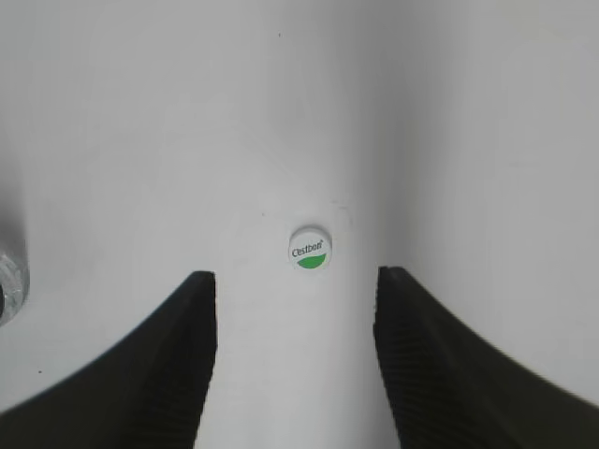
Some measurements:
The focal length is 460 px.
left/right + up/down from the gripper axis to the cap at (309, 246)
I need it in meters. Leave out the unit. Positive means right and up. (0.012, -0.086)
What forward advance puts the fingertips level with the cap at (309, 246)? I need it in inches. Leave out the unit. 7.2
